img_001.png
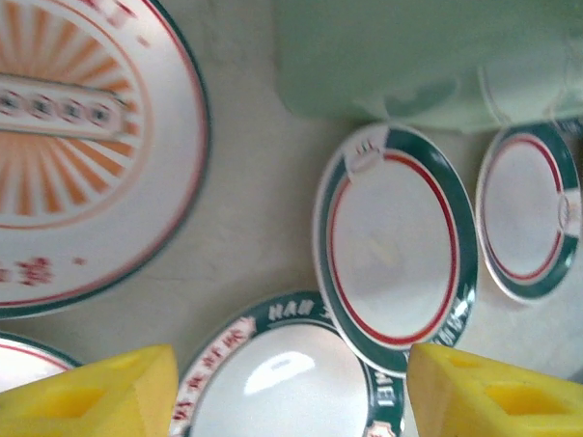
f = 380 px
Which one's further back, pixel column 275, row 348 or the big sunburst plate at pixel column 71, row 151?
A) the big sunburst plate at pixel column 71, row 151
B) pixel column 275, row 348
B
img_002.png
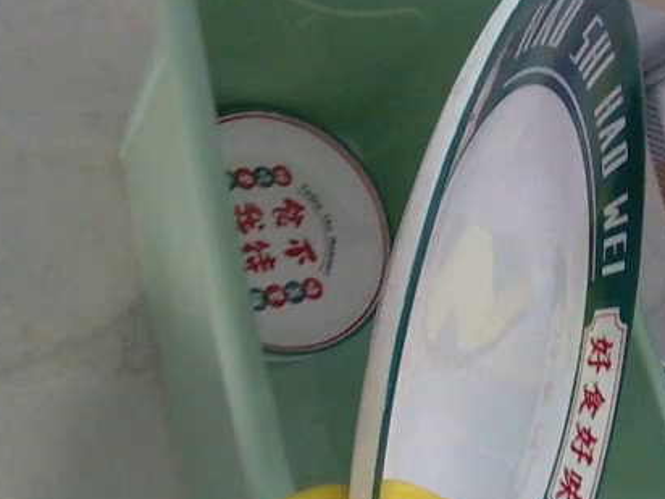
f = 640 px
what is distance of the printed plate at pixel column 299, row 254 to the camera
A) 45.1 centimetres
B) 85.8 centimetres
A
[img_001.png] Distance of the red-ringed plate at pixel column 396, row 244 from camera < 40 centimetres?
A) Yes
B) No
A
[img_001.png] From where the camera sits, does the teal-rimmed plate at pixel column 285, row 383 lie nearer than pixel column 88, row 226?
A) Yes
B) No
B
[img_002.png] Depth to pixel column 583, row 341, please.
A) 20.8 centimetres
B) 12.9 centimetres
A
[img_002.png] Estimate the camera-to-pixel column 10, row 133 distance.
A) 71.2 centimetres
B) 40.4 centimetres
B
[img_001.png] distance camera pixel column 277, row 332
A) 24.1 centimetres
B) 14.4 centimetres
A
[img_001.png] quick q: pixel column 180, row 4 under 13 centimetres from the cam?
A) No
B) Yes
A
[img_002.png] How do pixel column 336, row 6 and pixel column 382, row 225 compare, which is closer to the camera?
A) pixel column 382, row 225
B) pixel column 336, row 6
B
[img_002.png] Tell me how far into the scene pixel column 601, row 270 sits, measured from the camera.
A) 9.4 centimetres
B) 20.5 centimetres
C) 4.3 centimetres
B
